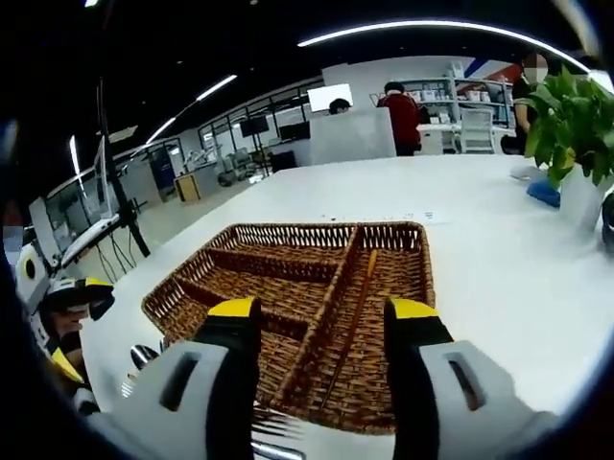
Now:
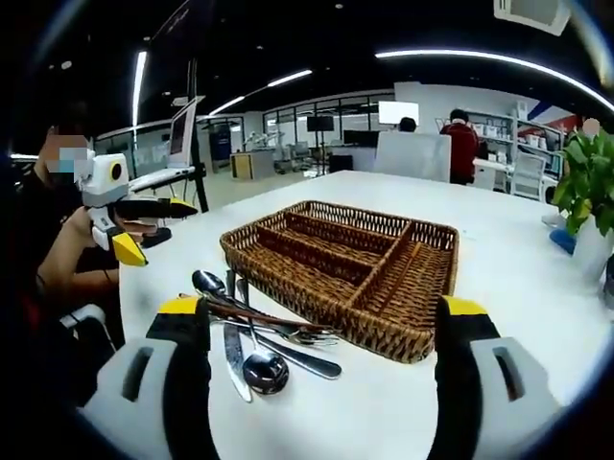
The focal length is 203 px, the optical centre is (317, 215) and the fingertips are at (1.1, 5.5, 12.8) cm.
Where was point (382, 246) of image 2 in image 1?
[324, 274]
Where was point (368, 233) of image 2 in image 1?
[305, 256]
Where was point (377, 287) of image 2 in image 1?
[326, 339]
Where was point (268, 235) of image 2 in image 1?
[189, 287]
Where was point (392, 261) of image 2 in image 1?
[342, 290]
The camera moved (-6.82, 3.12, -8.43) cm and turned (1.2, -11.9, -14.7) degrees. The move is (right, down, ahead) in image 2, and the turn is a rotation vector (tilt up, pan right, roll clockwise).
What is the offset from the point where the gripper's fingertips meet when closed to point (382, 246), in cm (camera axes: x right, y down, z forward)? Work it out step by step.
In image 1: (324, 274)
Lens distortion: small
Corrected for the turn = (324, 274) rotated by (-1.2, 11.9, 14.7) degrees = (350, 285)
Parallax in y = 285 - 246 = 39 px
Pixels from centre = 285 - 215 = 70 px
Depth = (focal length * move down - pixels from centre * move ahead) / parallax = (203 * 3.12 - 70 * (-8.43)) / 39 = (633.36 - (-590.1)) / 39 = 1223.46 / 39 = 31.4 cm
Right of the camera: about 10.4 cm
Down from the camera: about 5.1 cm
From the fingertips = (right, down, depth) - fingertips = (10.4, 5.1, 31.4) - (1.1, 5.5, 12.8) = (9.3, -0.4, 18.6) cm
Would closing now pinch that exact spot? no
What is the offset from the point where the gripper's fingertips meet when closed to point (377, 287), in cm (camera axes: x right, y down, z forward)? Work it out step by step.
In image 1: (326, 339)
Lens distortion: too large to triangulate
Depth: about 25.0 cm
Right of the camera: about 7.9 cm
Down from the camera: about 9.7 cm
From the fingertips = (right, down, depth) - fingertips = (7.9, 9.7, 25.0) - (1.1, 5.5, 12.8) = (6.8, 4.2, 12.2) cm
Would closing now pinch that exact spot? no
